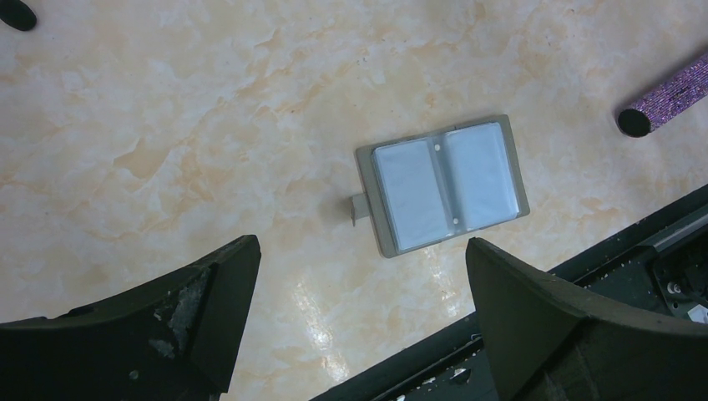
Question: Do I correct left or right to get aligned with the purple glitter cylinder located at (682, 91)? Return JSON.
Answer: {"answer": "right"}

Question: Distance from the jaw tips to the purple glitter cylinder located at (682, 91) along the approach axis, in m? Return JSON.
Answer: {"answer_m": 0.254}

